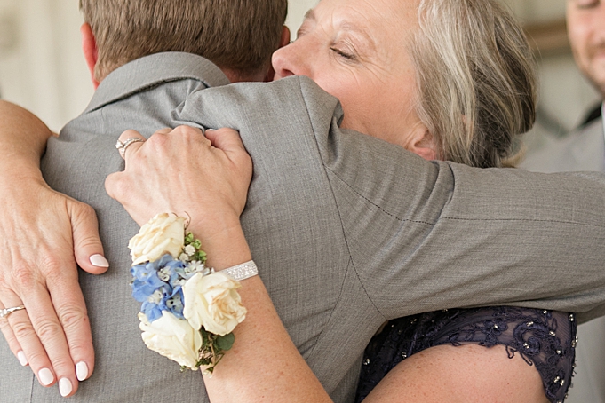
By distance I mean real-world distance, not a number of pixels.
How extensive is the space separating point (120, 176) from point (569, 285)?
506 millimetres

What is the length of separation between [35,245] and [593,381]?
146 cm

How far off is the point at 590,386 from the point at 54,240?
4.78ft

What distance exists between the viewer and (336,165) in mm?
1079

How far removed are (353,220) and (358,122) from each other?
0.35 metres

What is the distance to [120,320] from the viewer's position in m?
1.07

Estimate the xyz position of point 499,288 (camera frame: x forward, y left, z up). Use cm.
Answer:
(114, -22, -9)

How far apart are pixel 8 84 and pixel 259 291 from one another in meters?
5.08

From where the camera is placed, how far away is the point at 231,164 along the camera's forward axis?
1088mm

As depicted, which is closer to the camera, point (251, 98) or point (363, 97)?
point (251, 98)

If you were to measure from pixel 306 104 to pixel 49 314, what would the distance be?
331mm

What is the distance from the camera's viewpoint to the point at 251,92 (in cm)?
114

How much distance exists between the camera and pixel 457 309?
4.01ft

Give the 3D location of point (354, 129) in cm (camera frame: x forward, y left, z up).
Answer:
(142, -7, 10)

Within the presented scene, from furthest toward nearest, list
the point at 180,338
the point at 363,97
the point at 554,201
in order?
1. the point at 363,97
2. the point at 554,201
3. the point at 180,338

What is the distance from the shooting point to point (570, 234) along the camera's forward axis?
1.16m

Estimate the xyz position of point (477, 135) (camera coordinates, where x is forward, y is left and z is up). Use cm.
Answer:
(146, -24, 9)

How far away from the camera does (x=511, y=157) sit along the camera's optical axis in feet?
5.12

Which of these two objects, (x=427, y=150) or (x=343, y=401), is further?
(x=427, y=150)

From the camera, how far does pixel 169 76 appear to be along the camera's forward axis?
1.18 metres

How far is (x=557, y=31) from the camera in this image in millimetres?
5714

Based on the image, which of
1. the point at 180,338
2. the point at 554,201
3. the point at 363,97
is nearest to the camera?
the point at 180,338

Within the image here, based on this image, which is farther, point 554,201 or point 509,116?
point 509,116
